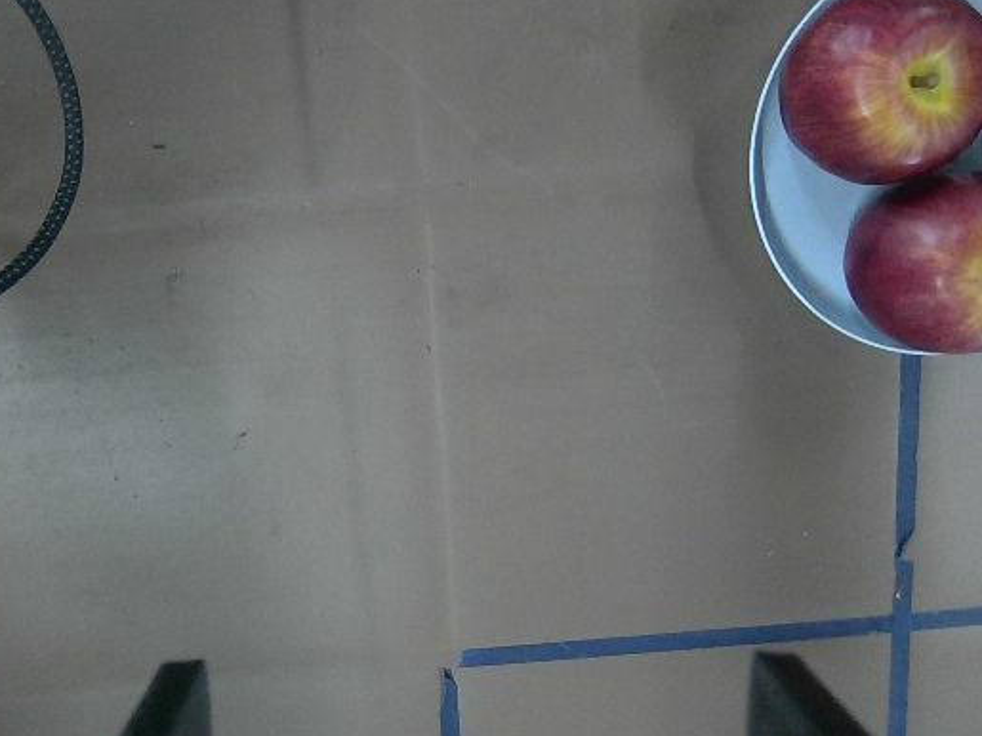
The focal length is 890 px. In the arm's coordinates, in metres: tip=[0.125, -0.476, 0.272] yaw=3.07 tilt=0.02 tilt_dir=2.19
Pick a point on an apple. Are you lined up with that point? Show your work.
Apple: pixel (893, 77)
Where the gripper would land: (428, 411)
Offset right in the picture ≈ 0.177 m
Offset up in the picture ≈ 0.139 m
Picture right, in the arm's axes = (cos(yaw), sin(yaw)) = (cos(3.07), sin(3.07)) = (-0.997, 0.072)
Picture up, in the arm's axes = (-sin(yaw), cos(yaw)) = (-0.072, -0.997)
Move = offset right * picture right + offset up * picture up = 0.177 * (-0.997, 0.072) + 0.139 * (-0.072, -0.997) = (-0.186, -0.126) m
Goal = tip + move = (0.125, -0.476) + (-0.186, -0.126) = (-0.061, -0.602) m
Length of the move = sqrt((-0.186)^2 + (-0.126)^2) = 0.225 m
Lined up (within 0.02 m)? 0.225 >= 0.02, so no
